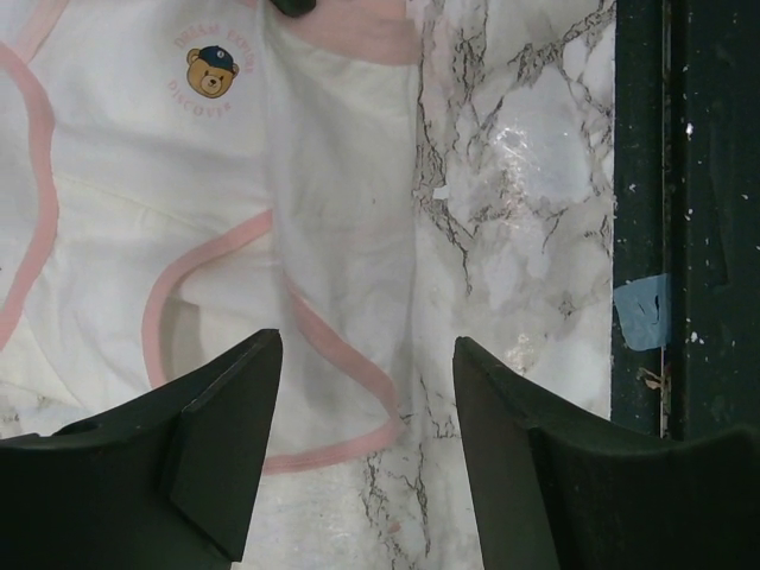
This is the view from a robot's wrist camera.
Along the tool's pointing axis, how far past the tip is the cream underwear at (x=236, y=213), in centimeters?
7.3 centimeters

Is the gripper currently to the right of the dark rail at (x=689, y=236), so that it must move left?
No

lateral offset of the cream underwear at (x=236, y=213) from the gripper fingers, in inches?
Left: 2.2 inches

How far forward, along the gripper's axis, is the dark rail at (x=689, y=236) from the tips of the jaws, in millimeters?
62 millimeters

